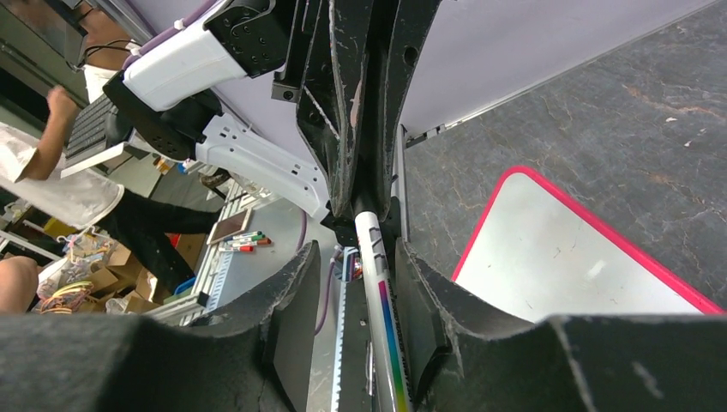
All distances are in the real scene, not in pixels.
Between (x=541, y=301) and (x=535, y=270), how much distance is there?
23mm

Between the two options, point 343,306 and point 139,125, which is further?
point 343,306

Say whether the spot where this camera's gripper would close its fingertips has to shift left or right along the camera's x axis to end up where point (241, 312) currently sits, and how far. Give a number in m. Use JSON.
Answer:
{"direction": "left", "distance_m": 0.023}

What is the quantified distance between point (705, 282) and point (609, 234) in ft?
0.734

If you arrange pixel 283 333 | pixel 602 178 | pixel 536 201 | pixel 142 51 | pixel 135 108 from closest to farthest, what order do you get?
pixel 283 333 < pixel 536 201 < pixel 142 51 < pixel 135 108 < pixel 602 178

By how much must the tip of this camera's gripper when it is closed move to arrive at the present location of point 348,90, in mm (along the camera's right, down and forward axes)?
(-4, -71, 21)

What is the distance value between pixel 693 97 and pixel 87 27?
90.6cm

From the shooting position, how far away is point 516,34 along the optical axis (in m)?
0.657

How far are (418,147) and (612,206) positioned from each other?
1.192ft

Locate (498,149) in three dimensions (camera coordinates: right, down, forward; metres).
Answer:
(0.225, -0.095, 0.609)

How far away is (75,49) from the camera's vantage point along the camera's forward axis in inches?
24.74

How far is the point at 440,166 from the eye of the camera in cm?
66.5

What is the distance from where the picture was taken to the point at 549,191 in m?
0.275

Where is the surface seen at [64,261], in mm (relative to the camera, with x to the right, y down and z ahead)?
(-2229, 405, 2757)

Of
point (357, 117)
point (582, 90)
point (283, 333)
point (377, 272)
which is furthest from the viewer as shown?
point (582, 90)

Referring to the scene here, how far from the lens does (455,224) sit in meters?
0.569

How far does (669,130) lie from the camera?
1.517 feet

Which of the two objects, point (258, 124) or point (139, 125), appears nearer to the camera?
point (139, 125)

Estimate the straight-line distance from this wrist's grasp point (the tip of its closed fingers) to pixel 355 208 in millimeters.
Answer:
27

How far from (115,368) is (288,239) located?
779 millimetres

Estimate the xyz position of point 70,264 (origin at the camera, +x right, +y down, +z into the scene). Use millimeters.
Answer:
(-2129, 420, 2687)

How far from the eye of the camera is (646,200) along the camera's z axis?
430mm

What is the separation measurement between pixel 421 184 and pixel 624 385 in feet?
2.108

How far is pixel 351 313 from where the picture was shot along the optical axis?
577 mm

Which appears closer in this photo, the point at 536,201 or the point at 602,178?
the point at 536,201

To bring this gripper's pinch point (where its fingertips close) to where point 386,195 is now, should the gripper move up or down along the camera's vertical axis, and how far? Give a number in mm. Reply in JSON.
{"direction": "up", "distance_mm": 22}

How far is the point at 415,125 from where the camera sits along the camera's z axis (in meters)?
0.812
